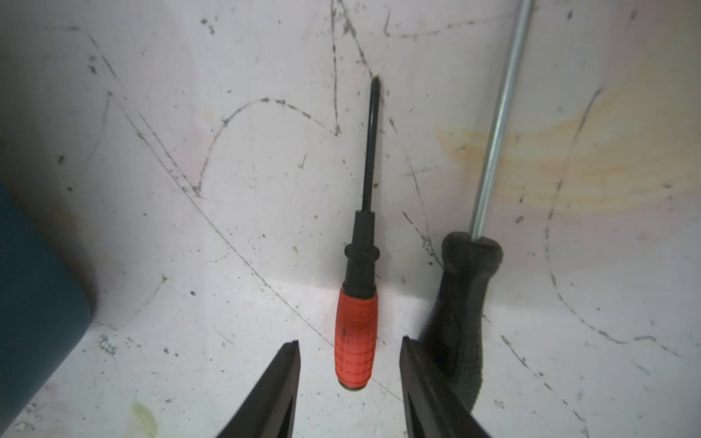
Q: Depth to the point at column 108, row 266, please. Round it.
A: 0.13 m.
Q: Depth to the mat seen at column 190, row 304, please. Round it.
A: 0.13 m.
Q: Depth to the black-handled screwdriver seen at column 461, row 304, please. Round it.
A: 0.10 m.
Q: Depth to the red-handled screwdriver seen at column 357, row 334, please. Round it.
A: 0.10 m.
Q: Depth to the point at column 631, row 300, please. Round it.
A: 0.11 m.
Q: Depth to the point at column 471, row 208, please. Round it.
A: 0.11 m.
